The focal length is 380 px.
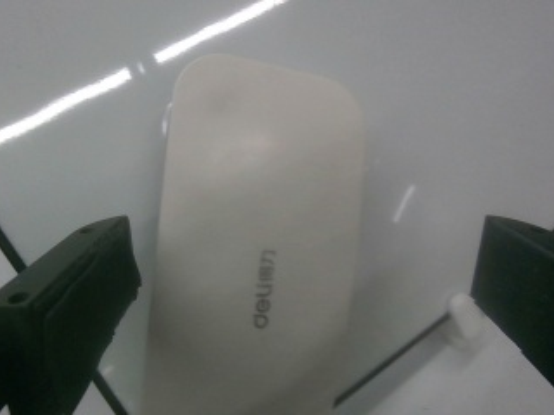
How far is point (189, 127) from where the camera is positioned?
115mm

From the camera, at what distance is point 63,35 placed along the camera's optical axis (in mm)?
112

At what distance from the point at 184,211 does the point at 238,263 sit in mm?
23

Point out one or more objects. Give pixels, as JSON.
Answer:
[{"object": "white whiteboard eraser", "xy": [258, 251]}]

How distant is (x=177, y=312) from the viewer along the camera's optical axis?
0.366ft

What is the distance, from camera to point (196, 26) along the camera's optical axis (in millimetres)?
127

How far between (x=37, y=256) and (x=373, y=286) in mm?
123

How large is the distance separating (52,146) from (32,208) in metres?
0.020

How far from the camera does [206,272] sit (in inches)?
4.44

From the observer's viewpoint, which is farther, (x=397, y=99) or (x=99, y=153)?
(x=397, y=99)

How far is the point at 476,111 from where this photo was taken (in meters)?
0.172

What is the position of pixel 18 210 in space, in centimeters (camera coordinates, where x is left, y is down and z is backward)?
(7.8, 0.1, -11.0)

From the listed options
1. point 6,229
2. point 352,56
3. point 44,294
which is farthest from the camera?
point 352,56

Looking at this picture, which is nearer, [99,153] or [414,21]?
[99,153]

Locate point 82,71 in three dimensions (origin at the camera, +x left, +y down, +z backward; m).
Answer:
(0.061, -0.042, -0.115)

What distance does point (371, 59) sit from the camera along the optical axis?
15.3cm

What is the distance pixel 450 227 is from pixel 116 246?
14.3 centimetres

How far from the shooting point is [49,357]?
59 mm
